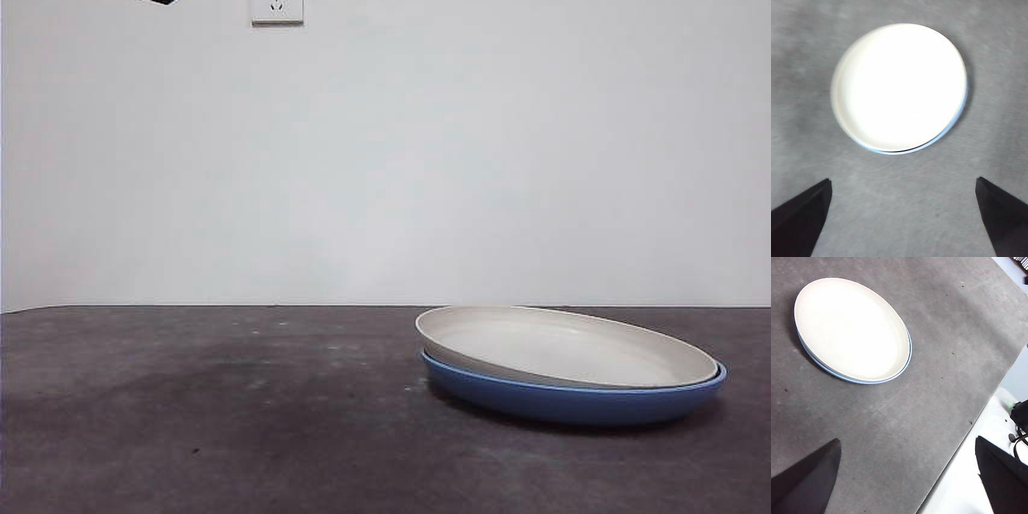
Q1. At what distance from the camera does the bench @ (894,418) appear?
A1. 40.5 cm

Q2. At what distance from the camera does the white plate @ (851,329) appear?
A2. 44.4 cm

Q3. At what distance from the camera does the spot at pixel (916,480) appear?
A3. 37.3 cm

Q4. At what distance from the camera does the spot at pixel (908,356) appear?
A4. 45.6 cm

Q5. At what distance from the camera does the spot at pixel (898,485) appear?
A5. 35.8 cm

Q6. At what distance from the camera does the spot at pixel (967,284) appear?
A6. 70.5 cm

